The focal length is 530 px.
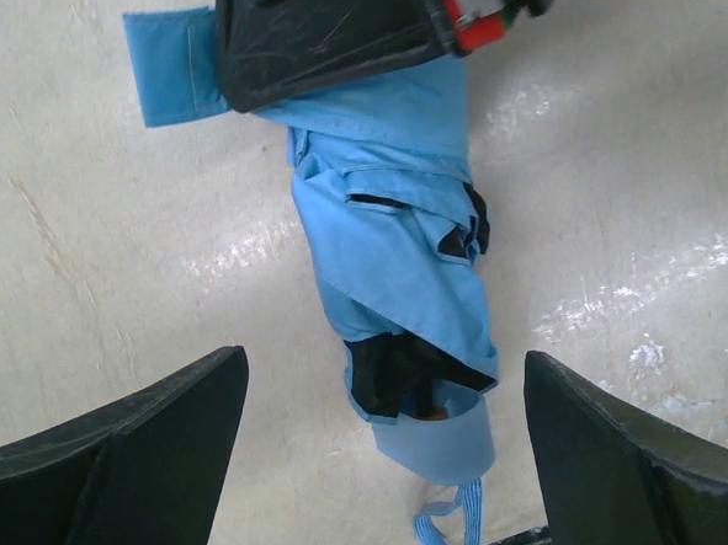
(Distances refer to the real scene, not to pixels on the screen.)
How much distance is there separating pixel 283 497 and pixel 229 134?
15.2cm

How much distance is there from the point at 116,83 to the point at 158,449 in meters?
0.17

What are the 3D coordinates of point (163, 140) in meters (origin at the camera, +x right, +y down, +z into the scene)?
(-0.077, -0.051, 0.213)

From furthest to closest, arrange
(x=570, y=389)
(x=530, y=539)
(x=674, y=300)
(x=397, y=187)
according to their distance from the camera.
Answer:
1. (x=530, y=539)
2. (x=674, y=300)
3. (x=397, y=187)
4. (x=570, y=389)

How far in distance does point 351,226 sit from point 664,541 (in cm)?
10.5

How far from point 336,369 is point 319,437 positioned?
1.21 inches

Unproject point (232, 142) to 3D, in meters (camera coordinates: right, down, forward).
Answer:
(-0.050, -0.050, 0.209)

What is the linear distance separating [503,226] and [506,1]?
11.6 centimetres

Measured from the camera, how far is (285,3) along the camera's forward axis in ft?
0.42

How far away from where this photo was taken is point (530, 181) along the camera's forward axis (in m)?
0.19

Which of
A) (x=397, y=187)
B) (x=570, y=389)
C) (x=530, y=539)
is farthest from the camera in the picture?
(x=530, y=539)

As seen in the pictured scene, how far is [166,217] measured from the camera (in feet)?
0.71

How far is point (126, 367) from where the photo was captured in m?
0.23

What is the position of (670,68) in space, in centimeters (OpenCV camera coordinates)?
(10.9, -7.3, 17.9)

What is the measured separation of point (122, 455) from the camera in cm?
8.8

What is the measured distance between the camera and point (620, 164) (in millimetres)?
187

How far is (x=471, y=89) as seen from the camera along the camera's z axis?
0.19 meters

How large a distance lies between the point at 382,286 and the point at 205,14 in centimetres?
8.6

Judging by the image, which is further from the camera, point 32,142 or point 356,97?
point 32,142

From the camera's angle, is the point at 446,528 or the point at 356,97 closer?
the point at 356,97

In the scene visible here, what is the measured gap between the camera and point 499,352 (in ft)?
0.68

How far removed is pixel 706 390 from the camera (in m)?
0.20

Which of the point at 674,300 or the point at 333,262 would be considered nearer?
the point at 333,262
